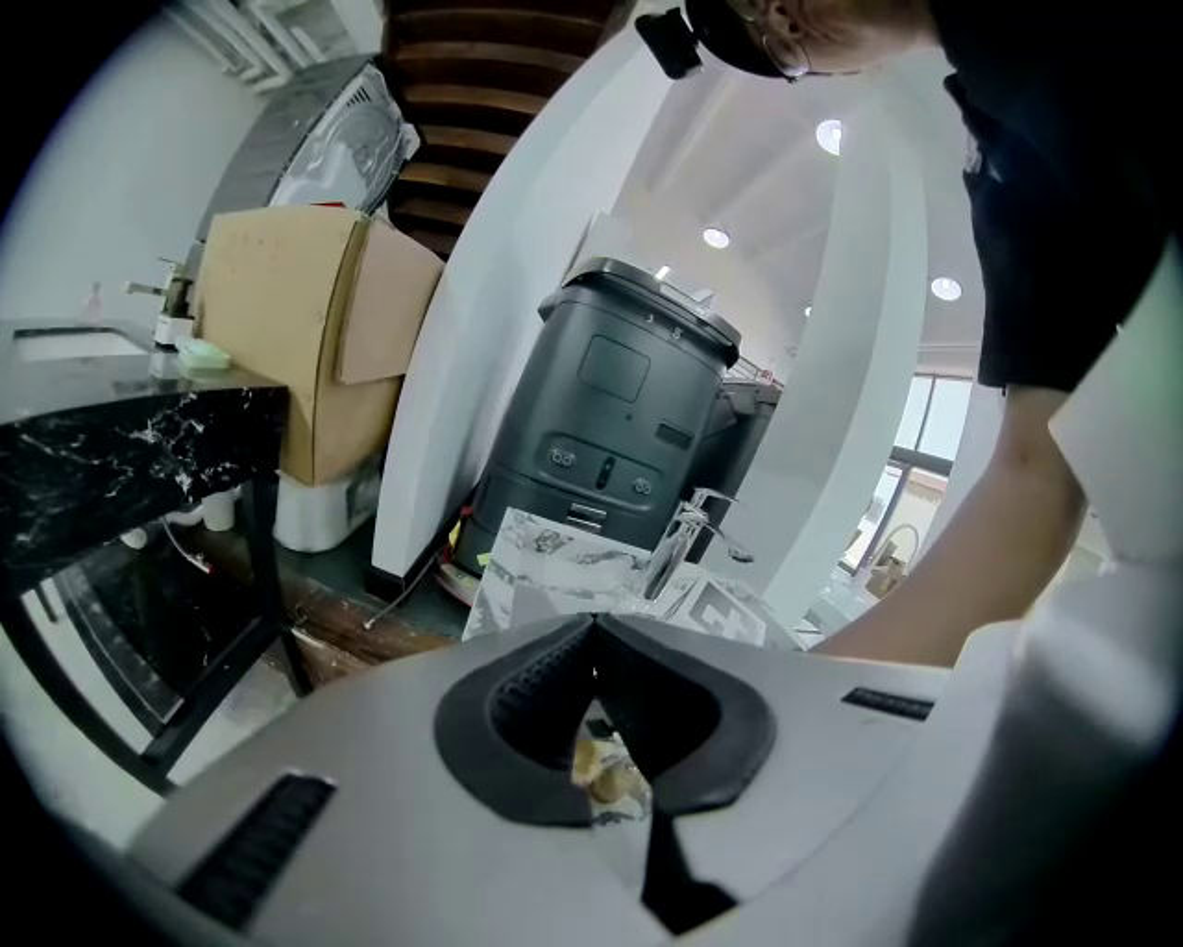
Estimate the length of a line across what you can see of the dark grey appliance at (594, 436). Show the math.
Actual size: about 52.2 cm
Edge pixels: (511, 402), (687, 475)
Apparent size = sqrt((687 - 511)^2 + (475 - 402)^2) = 191 px
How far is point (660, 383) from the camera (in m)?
0.680
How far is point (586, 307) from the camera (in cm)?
61.7
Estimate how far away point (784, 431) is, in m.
0.608
